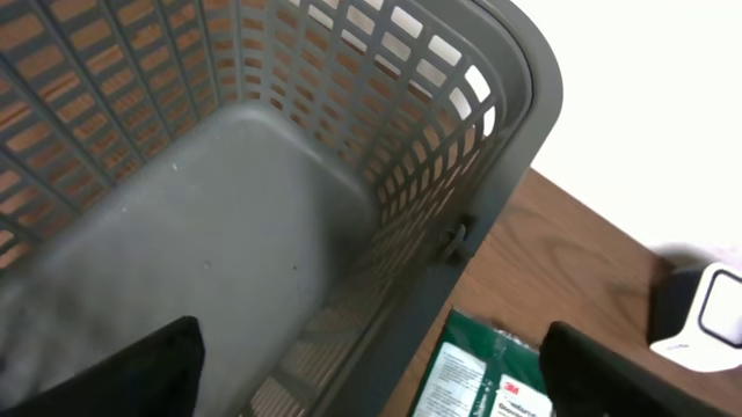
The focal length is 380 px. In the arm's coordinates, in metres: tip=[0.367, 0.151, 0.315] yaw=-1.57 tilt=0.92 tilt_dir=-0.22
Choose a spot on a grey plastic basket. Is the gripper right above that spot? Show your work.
Grey plastic basket: at (315, 129)
Where the gripper would land: (284, 369)
Error right in the picture ≈ 0.006 m
Error up in the picture ≈ 0.256 m
Picture right, in the arm's axes = (cos(yaw), sin(yaw)) = (cos(-1.57), sin(-1.57)) = (0.001, -1.000)
Picture up, in the arm's axes = (-sin(yaw), cos(yaw)) = (1.000, 0.001)
Move = error right × picture right + error up × picture up = 0.006 × (0.001, -1.000) + 0.256 × (1.000, 0.001) = (0.256, -0.006) m
Goal = tip + move = (0.367, 0.151) + (0.256, -0.006) = (0.623, 0.145) m
Distance to move = √(0.256² + (-0.006)²) = 0.256 m
Lined up (within 0.02 m)? 0.256 ≥ 0.02, so no
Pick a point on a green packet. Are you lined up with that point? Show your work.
Green packet: at (482, 380)
Where the gripper would land: (284, 369)
Error right in the picture ≈ 0.207 m
Error up in the picture ≈ -0.009 m
Picture right, in the arm's axes = (cos(yaw), sin(yaw)) = (cos(-1.57), sin(-1.57)) = (0.001, -1.000)
Picture up, in the arm's axes = (-sin(yaw), cos(yaw)) = (1.000, 0.001)
Move = error right × picture right + error up × picture up = 0.207 × (0.001, -1.000) + (-0.009) × (1.000, 0.001) = (-0.009, -0.207) m
Goal = tip + move = (0.367, 0.151) + (-0.009, -0.207) = (0.358, -0.056) m
Distance to move = √((-0.009)² + (-0.207)²) = 0.207 m
Lined up (within 0.02 m)? 0.207 ≥ 0.02, so no
